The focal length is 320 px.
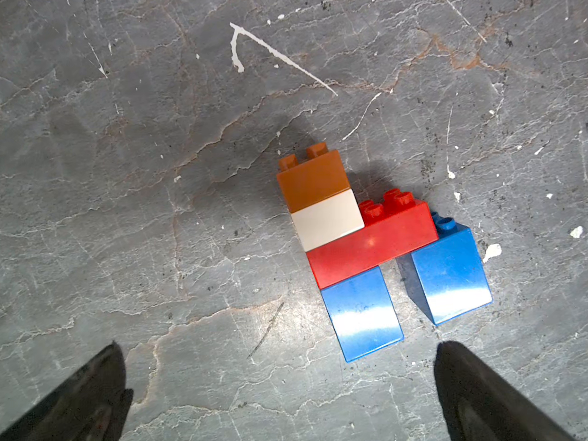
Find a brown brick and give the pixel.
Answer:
(311, 179)

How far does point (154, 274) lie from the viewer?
0.609ft

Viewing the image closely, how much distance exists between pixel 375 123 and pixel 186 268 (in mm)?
133

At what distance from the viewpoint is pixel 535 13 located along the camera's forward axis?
0.561ft

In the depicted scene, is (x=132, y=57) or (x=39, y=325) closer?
(x=132, y=57)

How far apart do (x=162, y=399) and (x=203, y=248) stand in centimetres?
9.0

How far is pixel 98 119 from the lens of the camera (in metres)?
0.169

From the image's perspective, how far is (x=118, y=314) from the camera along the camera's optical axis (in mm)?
189

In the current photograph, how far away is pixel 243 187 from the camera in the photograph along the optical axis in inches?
7.07

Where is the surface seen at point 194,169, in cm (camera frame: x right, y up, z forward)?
(-5.6, 2.7, 17.6)

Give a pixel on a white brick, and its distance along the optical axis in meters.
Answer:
[326, 219], 0.153 meters

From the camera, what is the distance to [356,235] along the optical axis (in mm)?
155

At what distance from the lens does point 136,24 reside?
0.531 ft

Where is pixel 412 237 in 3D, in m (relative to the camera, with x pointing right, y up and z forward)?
(0.057, -0.007, 0.157)

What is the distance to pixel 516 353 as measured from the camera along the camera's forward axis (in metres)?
0.205

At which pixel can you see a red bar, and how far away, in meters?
(371, 245), 0.156 meters

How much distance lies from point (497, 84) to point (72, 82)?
0.773 feet

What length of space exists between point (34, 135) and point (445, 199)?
234 mm

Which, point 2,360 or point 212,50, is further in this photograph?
point 2,360
